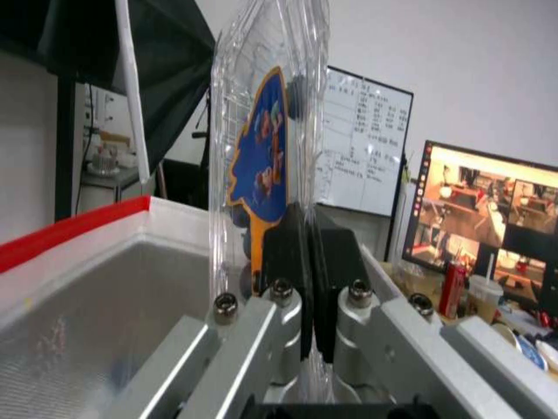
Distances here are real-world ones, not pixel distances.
Input: How far would I have to move to get from the spot at (498,85) to the spot at (193,89) in a straight line? Round it. Reply in plain English.
Output: Straight-line distance, the spot at (498,85) to the spot at (193,89): 302 cm.
Input: What distance separates the spot at (190,52) from the camera? Round it. Use a full sentence.
Output: The spot at (190,52) has a depth from the camera of 107 cm.
Input: I need to know if the spot at (339,57) is closer than 200 cm to the camera. Yes or no?
Output: No.
Input: How far into the scene is the spot at (193,89), counting from the camera? Round it. Use a full sentence.
Output: The depth at the spot at (193,89) is 111 cm.
Input: Of the two, the spot at (331,169) and the spot at (253,71), which is closest to the camera? Use a full sentence.
Output: The spot at (331,169) and the spot at (253,71) differ in depth, and the closer of them is the spot at (253,71).
Input: How far is the spot at (331,169) located from the spot at (190,52)? Round it. Use a full sentence.
Output: The Euclidean distance from the spot at (331,169) to the spot at (190,52) measures 167 cm.
